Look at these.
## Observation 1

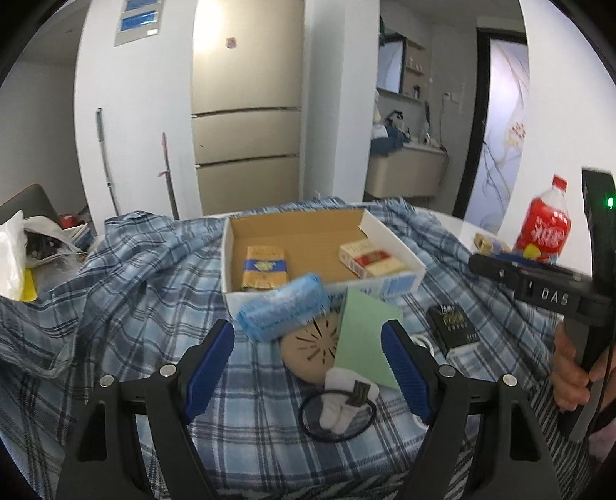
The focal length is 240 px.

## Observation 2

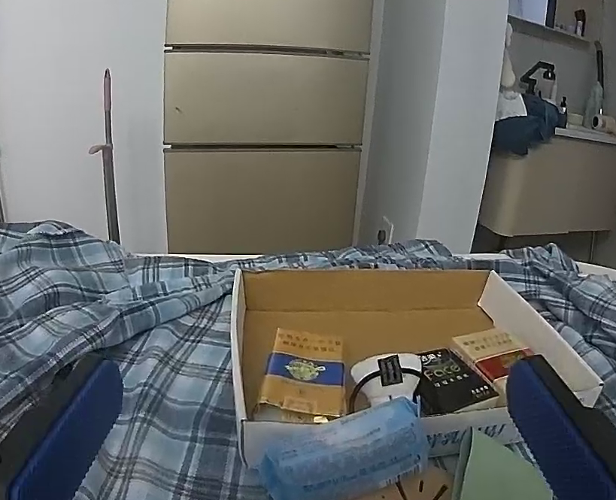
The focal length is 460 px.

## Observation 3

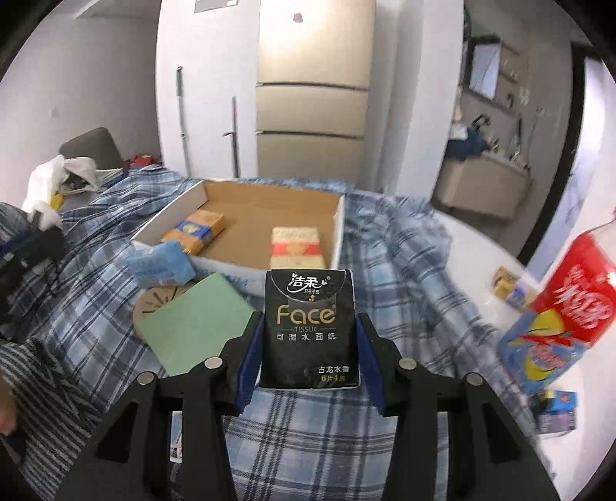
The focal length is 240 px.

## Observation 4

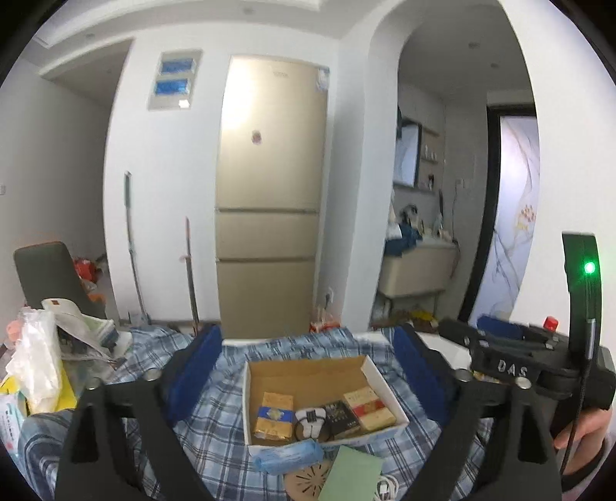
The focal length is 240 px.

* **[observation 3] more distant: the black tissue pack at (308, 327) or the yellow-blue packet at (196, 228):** The yellow-blue packet
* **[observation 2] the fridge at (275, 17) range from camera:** 1020 millimetres
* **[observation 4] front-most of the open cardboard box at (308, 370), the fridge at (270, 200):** The open cardboard box
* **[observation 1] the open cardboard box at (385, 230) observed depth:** 354 millimetres
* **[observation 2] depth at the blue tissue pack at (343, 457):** 201 millimetres
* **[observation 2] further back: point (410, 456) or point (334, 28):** Point (334, 28)
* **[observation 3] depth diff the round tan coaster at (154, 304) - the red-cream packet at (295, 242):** -78 millimetres
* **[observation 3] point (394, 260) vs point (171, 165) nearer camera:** Point (394, 260)
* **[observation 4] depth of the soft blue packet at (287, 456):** 211 millimetres
